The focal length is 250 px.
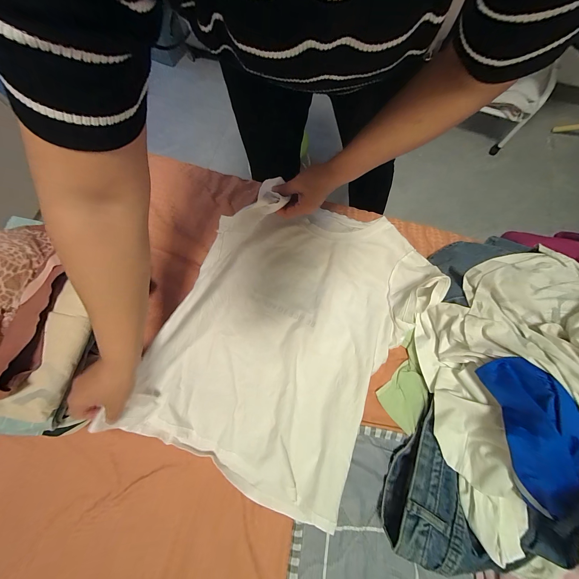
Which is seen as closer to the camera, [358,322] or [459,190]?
[358,322]

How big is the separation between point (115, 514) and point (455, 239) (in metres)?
0.849

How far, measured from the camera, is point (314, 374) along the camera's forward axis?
18.24 inches

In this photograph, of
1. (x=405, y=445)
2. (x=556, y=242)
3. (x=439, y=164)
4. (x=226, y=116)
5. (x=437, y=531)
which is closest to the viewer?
(x=437, y=531)

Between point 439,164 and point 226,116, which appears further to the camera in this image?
point 439,164

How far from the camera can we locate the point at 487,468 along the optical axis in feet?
1.139

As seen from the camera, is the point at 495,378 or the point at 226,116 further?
the point at 226,116

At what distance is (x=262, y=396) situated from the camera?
45.4 centimetres

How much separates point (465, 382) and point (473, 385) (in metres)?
0.012

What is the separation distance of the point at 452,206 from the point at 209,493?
1.529m

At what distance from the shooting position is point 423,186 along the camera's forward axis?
1390mm

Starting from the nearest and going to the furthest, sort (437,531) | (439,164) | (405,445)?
(437,531) → (405,445) → (439,164)

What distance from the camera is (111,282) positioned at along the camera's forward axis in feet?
0.912

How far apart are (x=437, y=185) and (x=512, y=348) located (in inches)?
51.20

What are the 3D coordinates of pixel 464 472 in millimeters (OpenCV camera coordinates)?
(264, 276, 373)

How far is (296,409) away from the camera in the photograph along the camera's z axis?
447 millimetres

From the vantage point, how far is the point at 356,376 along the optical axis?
1.450ft

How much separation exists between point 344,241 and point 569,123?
5.404 ft

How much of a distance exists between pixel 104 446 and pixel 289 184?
1.882 ft

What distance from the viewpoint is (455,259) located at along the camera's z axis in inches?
17.99

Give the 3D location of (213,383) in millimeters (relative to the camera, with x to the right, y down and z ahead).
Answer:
(-143, 177, 467)

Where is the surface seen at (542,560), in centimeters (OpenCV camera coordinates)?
(35.3, 37.9, 34.5)

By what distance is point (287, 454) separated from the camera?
1.389 feet
